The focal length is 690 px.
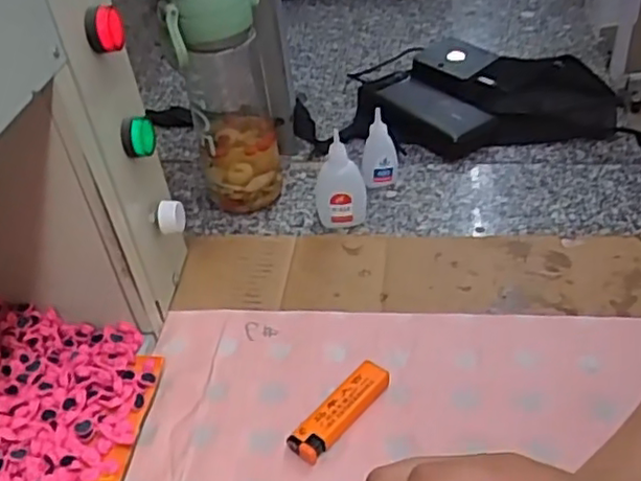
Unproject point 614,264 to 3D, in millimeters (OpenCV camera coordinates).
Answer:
(230, 18, 532)

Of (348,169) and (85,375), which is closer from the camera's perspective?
(85,375)

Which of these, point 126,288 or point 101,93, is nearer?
point 101,93

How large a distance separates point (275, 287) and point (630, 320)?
0.877ft

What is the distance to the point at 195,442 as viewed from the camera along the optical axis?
1.474 ft

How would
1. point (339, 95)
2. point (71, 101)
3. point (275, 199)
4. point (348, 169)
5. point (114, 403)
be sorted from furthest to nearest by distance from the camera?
point (339, 95), point (275, 199), point (348, 169), point (114, 403), point (71, 101)

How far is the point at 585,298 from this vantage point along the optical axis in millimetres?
511

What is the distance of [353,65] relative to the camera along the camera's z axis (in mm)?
878

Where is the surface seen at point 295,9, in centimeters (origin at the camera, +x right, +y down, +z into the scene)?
(-3.6, -33.5, 100.1)

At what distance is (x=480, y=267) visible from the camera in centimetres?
55.0

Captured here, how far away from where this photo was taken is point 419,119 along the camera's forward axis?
0.697 meters

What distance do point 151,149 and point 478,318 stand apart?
26.6cm

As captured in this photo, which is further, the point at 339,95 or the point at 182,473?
the point at 339,95

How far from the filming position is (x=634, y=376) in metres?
0.454

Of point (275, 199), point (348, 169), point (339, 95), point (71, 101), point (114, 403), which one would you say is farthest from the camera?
point (339, 95)

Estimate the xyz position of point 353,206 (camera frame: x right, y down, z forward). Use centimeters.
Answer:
(3.0, -3.0, 61.1)

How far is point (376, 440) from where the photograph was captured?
1.424ft

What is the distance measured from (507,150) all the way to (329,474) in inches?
15.78

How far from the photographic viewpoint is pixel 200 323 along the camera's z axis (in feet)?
1.751

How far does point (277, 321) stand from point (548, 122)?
36.6cm

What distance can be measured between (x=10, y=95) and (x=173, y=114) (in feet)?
1.530

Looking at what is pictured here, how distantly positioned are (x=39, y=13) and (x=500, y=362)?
35.6cm

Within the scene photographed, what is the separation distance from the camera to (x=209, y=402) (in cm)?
47.2
